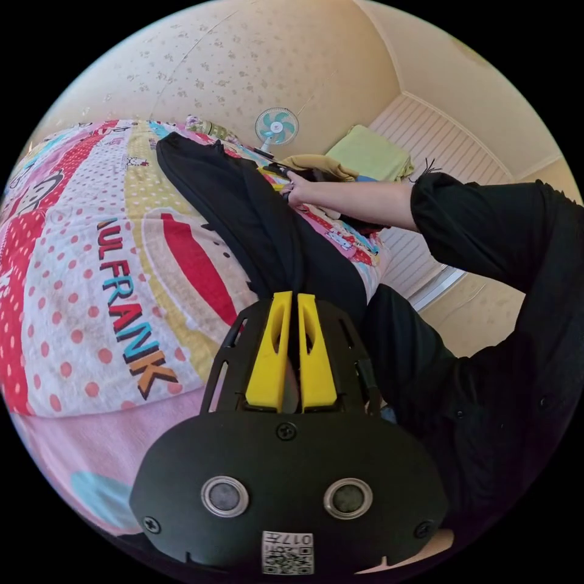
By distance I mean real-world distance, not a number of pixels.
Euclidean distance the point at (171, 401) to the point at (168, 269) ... 4in.
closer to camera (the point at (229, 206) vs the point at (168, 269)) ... The point at (168, 269).
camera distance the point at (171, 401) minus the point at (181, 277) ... -2in.
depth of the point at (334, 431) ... 2in.
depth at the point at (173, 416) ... 3in.
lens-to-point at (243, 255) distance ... 7in.
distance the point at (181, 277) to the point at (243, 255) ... 3in.
